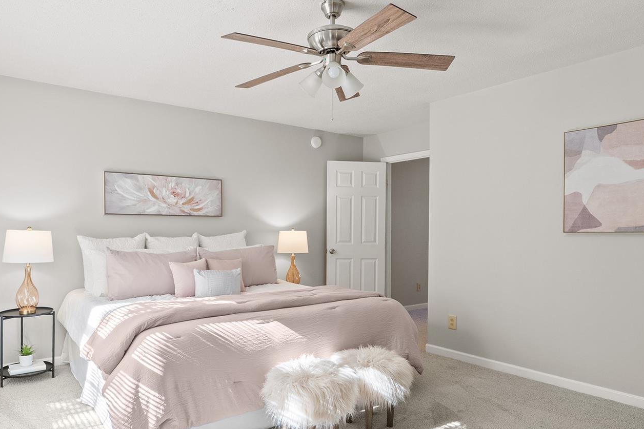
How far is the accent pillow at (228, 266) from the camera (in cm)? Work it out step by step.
Edges: (206, 260), (245, 287)
Real size ≈ 43.5 cm
Apparent size = √((245 − 206)² + (287 − 260)²) = 47 px
Focal length ≈ 440 px
Depth = focal length × real size ÷ apparent size = 440 × 43.5 ÷ 47 = 407.2 cm
